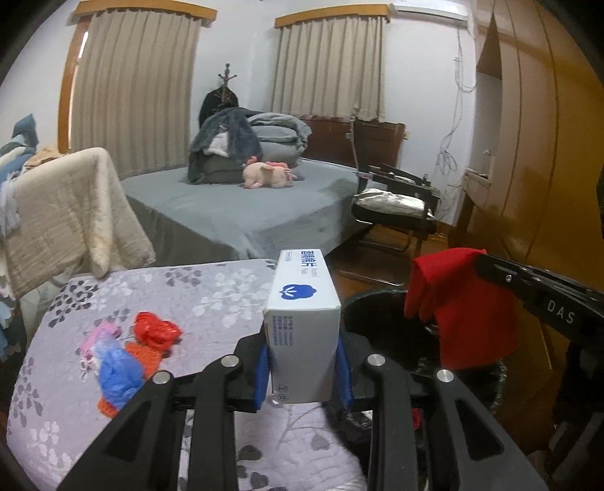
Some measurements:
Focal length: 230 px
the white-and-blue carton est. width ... 2.9 cm
